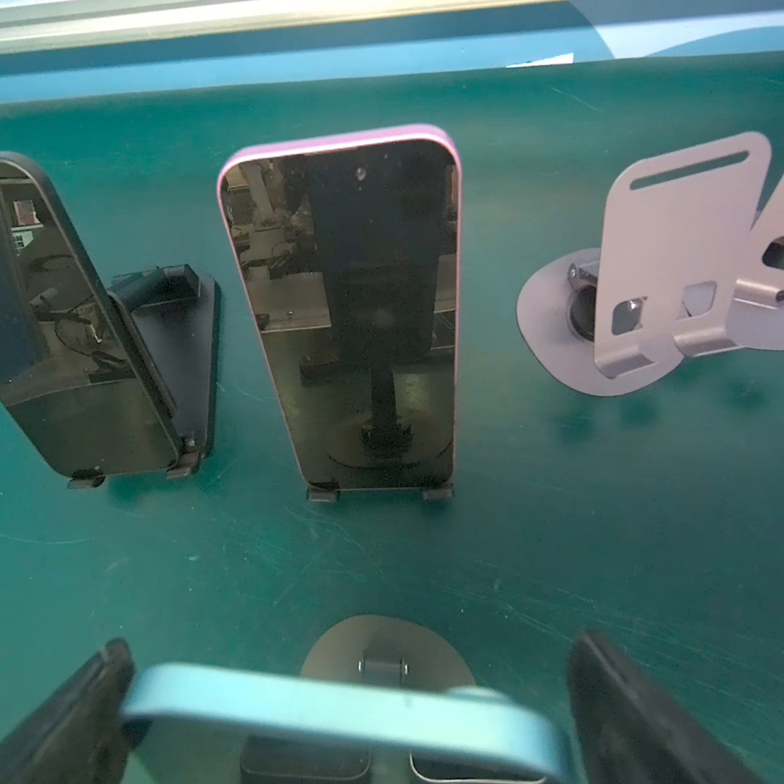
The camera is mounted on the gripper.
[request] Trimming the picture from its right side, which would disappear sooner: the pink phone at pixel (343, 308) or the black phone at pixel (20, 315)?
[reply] the pink phone
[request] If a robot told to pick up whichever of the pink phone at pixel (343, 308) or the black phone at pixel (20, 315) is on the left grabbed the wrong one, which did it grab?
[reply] the pink phone
